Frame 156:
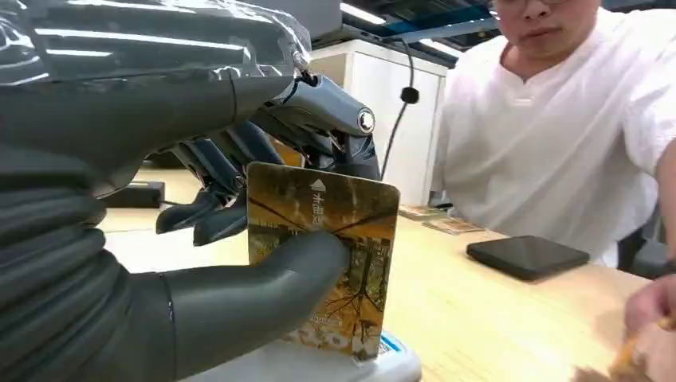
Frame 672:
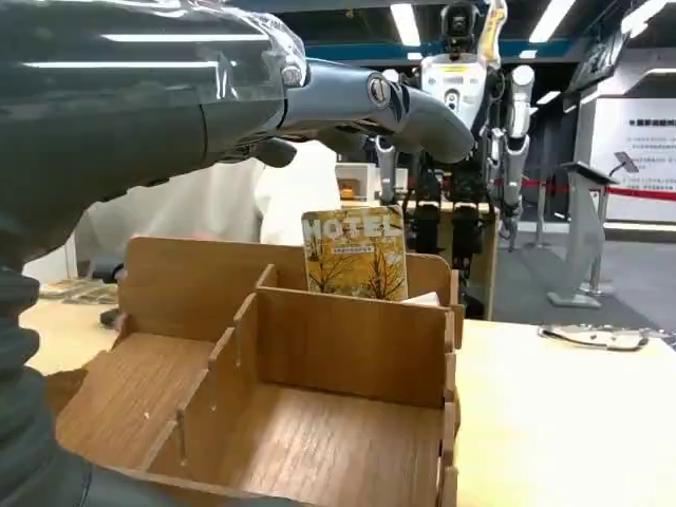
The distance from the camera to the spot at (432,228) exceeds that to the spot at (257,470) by 2024 mm.
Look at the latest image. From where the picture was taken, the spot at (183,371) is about 256 mm away.
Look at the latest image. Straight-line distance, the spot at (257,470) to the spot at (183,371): 83 mm.
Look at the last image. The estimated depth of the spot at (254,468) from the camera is 198 mm.
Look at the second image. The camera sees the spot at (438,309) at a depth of 216 mm.
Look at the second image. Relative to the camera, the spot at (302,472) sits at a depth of 195 mm.
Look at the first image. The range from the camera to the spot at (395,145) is 557 mm.
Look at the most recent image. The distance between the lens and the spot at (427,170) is 2133 mm.
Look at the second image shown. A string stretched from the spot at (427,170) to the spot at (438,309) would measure 1996 mm.
